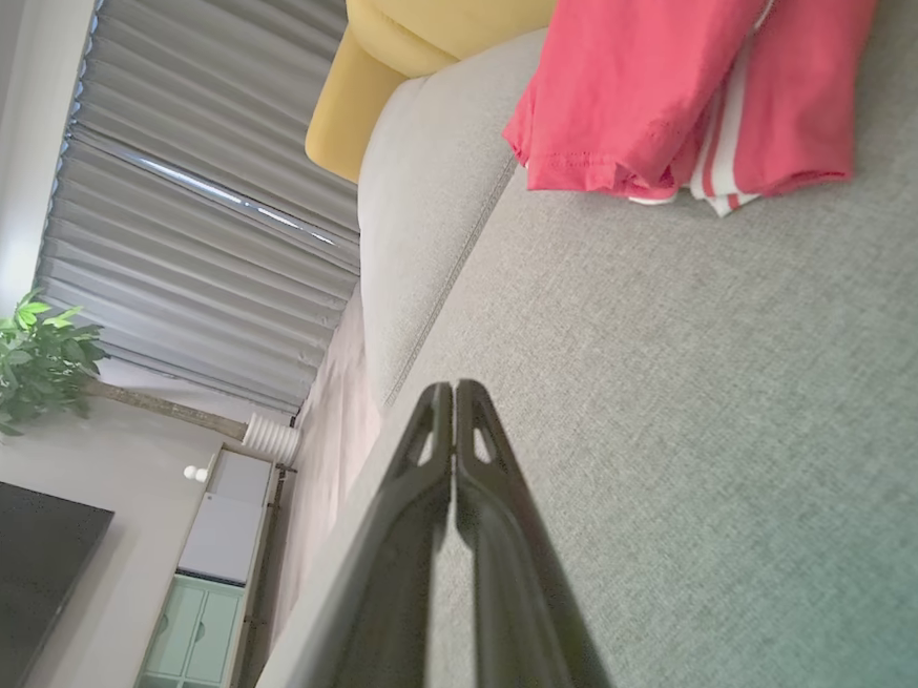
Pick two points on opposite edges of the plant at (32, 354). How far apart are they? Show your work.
True size ≈ 68.3 cm
Edges: (19, 302), (48, 414)
Size in pixels = √((48 − 19)² + (414 − 302)²) = 116 px
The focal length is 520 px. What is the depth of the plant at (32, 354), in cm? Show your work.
Distance from the camera = focal length × true size / size in pixels = 520 × 68.3 / 116 = 306.2 cm
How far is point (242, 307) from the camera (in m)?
3.848
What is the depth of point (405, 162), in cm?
107.5
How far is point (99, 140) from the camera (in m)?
3.221
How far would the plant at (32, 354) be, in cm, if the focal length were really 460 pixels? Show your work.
Distance from the camera = focal length × true size / size in pixels = 460 × 68.3 / 116 = 270.8 cm
